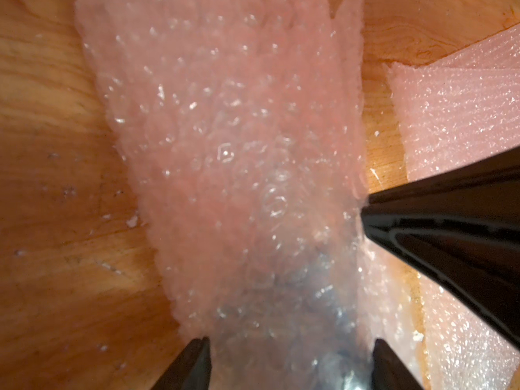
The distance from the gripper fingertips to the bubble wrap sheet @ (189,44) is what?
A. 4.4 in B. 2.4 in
A
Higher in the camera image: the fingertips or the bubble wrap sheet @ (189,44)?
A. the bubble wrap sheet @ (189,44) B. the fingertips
A
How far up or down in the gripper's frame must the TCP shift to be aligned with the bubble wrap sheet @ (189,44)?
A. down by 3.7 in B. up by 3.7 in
B
